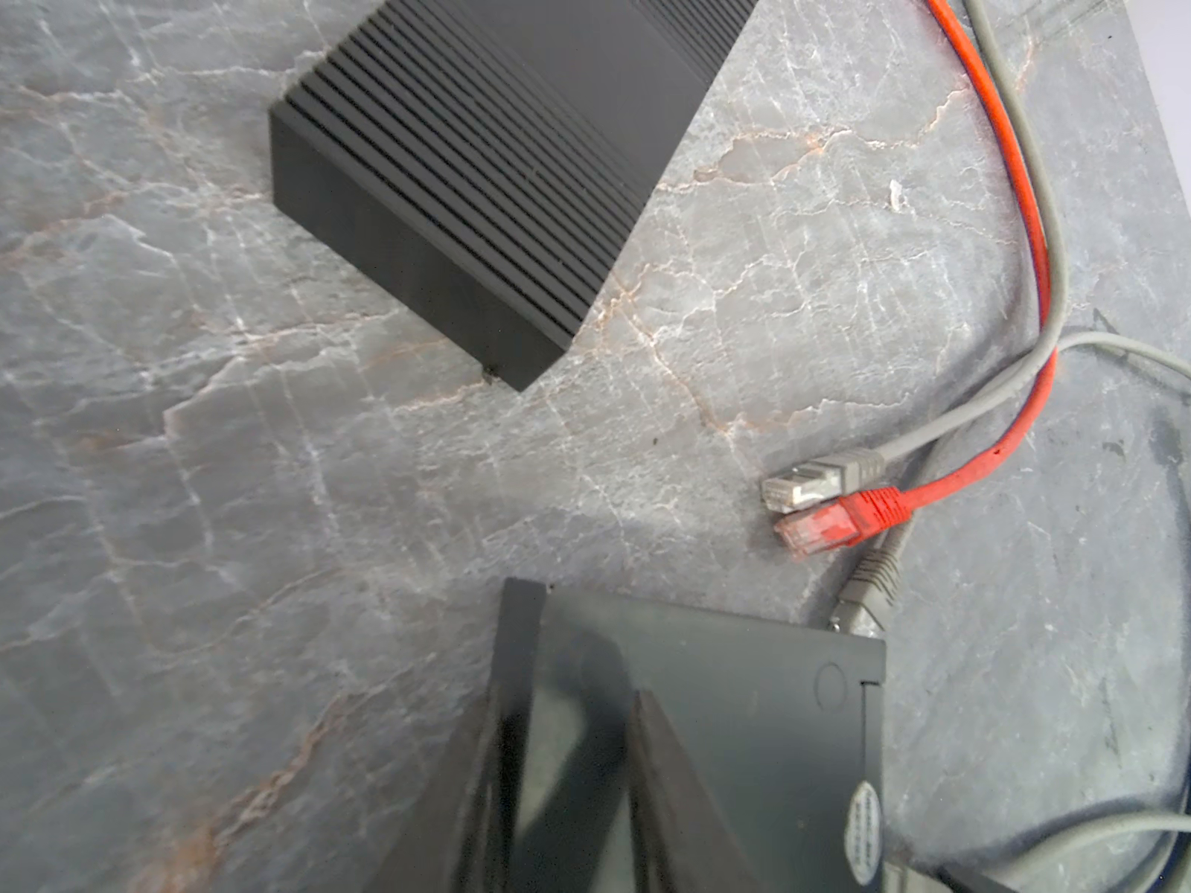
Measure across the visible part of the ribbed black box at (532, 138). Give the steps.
Real span ≈ 6.7 cm
Edge pixels: (347, 38), (646, 200)
Span in the image = √((646 − 347)² + (200 − 38)²) = 340 px
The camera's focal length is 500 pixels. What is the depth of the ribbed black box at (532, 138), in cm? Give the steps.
Distance = focal length × real span / span in the image = 500 × 6.7 / 340 = 9.9 cm
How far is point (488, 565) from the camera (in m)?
0.117
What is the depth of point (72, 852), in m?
0.081
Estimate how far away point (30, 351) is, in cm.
8.9
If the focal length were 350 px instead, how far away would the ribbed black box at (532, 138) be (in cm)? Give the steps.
Distance = focal length × real span / span in the image = 350 × 6.7 / 340 = 6.9 cm
